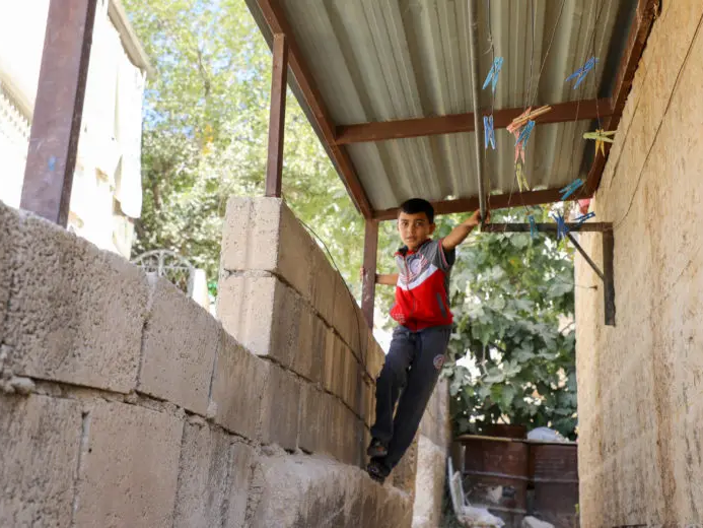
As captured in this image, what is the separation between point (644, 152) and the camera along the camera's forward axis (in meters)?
3.84

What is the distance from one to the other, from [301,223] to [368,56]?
1.18 metres

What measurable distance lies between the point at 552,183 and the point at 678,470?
10.3 ft

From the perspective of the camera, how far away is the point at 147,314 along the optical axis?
206 centimetres

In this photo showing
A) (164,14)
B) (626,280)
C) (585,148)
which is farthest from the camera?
(164,14)

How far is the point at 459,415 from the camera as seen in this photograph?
11.8m

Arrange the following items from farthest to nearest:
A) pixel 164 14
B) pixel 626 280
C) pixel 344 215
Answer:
1. pixel 164 14
2. pixel 344 215
3. pixel 626 280

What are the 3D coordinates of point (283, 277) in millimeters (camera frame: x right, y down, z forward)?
(-280, 56, 3250)

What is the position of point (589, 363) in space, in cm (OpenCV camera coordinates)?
(191, 79, 626)

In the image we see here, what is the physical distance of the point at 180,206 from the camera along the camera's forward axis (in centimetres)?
1712

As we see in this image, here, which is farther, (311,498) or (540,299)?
(540,299)

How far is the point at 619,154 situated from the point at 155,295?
334cm

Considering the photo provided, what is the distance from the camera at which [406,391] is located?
4819 millimetres

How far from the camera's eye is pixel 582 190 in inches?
225

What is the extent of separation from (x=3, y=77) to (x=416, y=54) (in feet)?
18.6

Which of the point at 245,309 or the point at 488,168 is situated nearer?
the point at 245,309

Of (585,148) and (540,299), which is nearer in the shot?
(585,148)

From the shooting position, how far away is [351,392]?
194 inches

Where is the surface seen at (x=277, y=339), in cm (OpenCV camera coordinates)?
(-30, 31, 318)

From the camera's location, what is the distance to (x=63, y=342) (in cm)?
161

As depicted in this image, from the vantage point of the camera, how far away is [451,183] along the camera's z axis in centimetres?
592

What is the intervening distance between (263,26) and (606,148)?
249 cm

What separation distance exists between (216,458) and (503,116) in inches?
117
